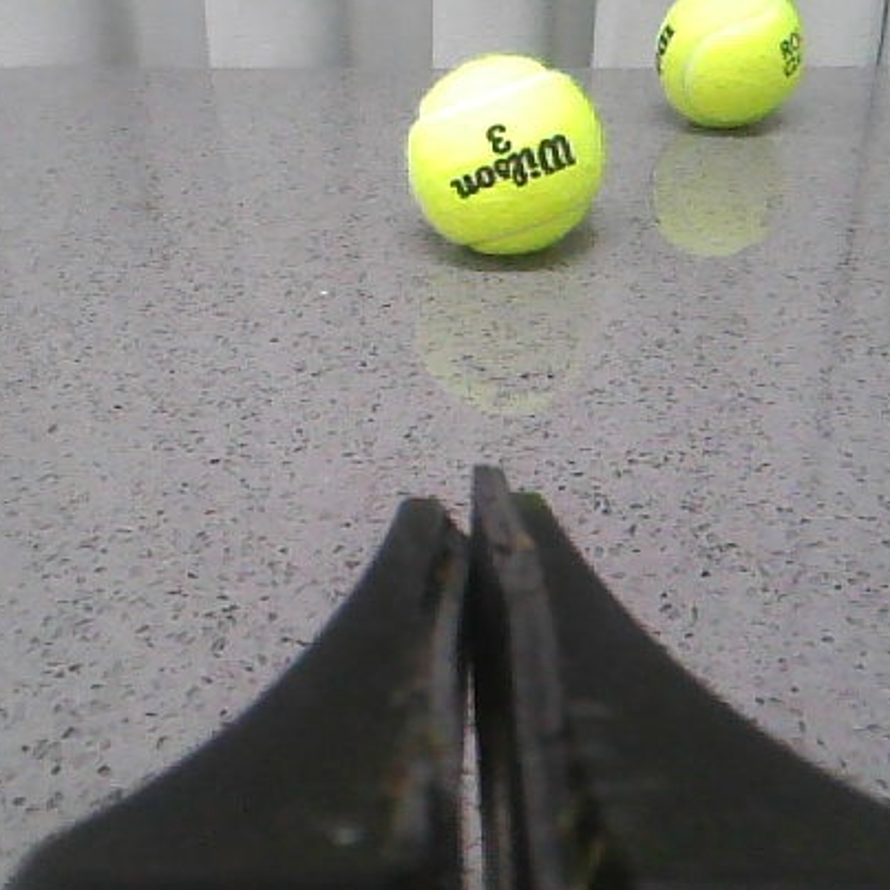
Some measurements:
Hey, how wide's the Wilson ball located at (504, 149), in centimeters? The Wilson ball located at (504, 149) measures 6.8 centimeters across.
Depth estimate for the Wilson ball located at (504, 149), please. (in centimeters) From the viewpoint of this photo, the Wilson ball located at (504, 149) is 35.7 centimeters away.
